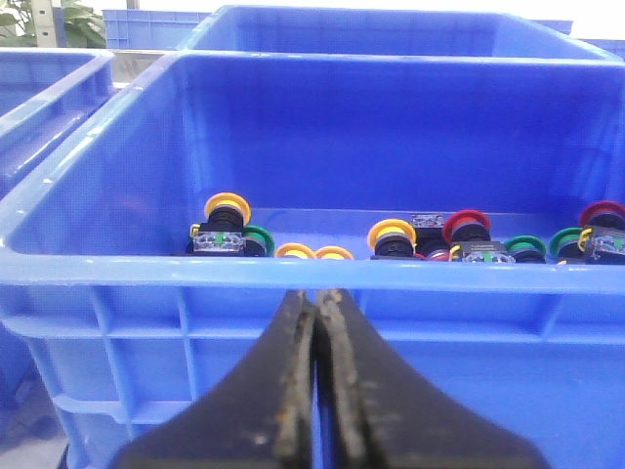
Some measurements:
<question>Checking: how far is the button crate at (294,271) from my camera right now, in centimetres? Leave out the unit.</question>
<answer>17.2</answer>
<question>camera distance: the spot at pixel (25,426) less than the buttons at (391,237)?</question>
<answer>yes</answer>
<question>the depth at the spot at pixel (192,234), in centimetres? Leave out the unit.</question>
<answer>37.9</answer>
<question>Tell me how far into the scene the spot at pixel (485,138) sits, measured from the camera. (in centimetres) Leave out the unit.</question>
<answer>47.3</answer>
